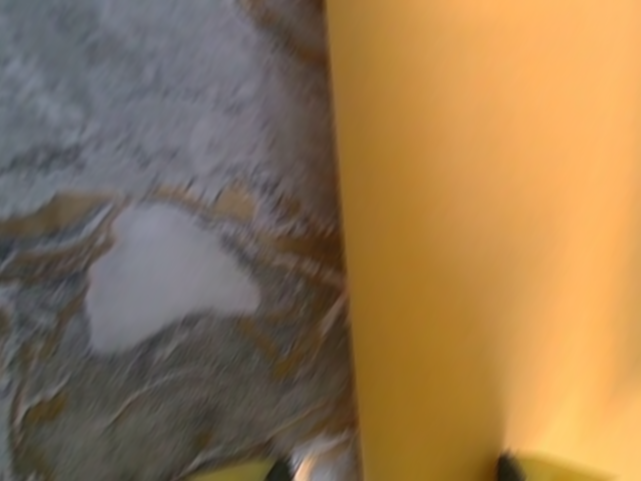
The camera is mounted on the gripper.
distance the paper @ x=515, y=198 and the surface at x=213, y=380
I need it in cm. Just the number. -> 5
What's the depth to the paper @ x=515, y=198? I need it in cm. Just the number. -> 9
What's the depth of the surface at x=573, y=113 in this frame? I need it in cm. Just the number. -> 9
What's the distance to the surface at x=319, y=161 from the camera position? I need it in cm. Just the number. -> 8
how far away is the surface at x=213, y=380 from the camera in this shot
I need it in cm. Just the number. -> 8
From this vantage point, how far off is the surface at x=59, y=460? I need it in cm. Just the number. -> 8
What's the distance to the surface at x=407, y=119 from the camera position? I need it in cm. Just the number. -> 7
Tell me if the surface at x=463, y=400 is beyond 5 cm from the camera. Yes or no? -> yes
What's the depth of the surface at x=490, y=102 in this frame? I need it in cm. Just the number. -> 8
